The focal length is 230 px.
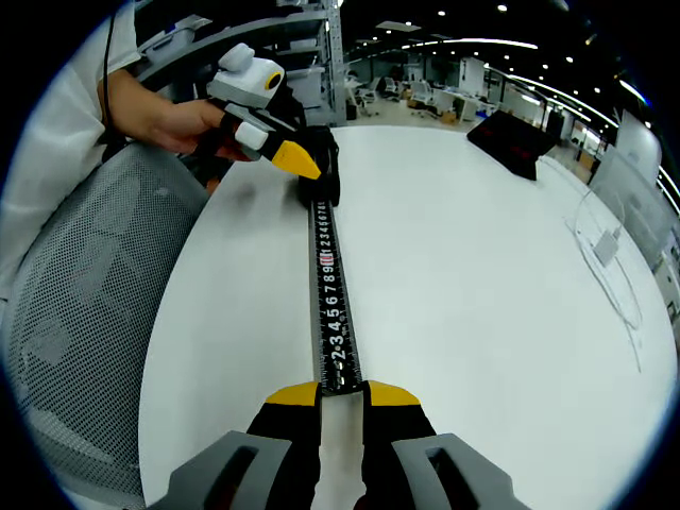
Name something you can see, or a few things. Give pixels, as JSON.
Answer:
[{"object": "mesh chair", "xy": [74, 320]}]

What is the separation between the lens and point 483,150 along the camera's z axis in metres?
0.40

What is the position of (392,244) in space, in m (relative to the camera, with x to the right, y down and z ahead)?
(0.045, -0.023, 0.204)

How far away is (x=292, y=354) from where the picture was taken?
142mm

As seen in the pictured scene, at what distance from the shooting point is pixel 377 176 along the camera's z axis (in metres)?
0.29

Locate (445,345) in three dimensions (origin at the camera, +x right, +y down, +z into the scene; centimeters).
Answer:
(7.2, 5.3, 14.0)

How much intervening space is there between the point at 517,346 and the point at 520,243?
13.4 cm

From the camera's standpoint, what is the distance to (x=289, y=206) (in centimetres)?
25.0

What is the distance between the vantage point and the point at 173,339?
0.475 ft

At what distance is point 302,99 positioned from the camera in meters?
0.89

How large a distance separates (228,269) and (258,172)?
0.21 metres

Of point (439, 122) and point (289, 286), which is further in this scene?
point (439, 122)

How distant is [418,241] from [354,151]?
239mm

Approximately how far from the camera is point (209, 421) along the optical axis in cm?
10.7

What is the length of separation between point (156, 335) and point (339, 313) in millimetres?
169

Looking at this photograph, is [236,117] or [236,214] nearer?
[236,117]

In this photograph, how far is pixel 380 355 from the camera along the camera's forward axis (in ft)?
0.46

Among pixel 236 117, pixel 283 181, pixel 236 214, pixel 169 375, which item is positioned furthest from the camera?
pixel 283 181
